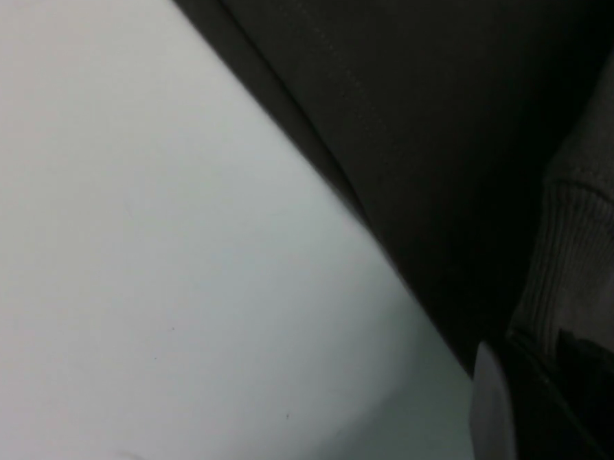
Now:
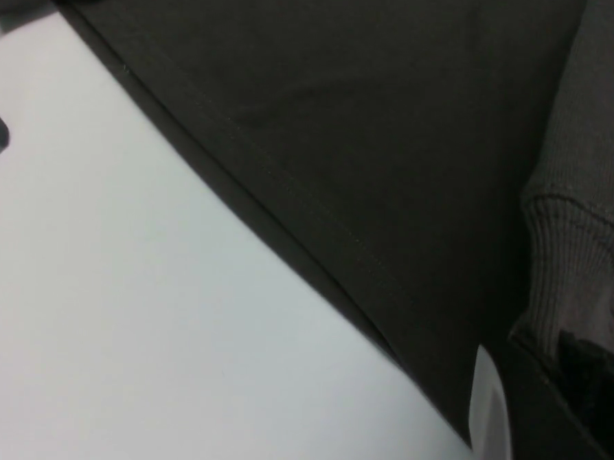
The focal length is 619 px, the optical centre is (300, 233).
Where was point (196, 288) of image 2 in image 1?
[102, 94]
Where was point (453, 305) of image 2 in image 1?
[448, 160]
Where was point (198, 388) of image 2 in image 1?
[99, 232]
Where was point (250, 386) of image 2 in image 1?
[171, 237]
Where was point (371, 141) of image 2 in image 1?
out of view
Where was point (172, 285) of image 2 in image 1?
[67, 87]
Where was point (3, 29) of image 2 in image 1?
out of view
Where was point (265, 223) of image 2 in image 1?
[209, 13]
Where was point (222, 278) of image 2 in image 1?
[142, 85]
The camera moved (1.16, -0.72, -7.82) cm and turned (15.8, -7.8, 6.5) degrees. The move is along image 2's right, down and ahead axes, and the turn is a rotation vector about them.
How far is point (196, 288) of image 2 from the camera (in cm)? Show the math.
Same point in image 1: (102, 94)
Lens distortion: small
With the camera's turn undone = (102, 94) rotated by (-15.8, 7.8, -6.5) degrees = (190, 286)
Disparity in x = 190 − 196 = -6 px, too small to triangulate
Depth ≈ 30.9 cm
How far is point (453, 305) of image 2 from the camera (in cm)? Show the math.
Same point in image 1: (448, 160)
Lens distortion: small
With the camera's turn undone = (448, 160) rotated by (-15.8, 7.8, -6.5) degrees = (541, 310)
Disparity in x = 541 − 453 = 88 px
Pixels from centre = 541 − 300 = 241 px
Depth = (focal length × move right − pixels from centre × move ahead) ÷ disparity = (619 × 1.16 − 241 × (-7.82)) ÷ 88 = (718.04 − (-1884.62)) ÷ 88 = 2602.66 ÷ 88 = 29.6 cm
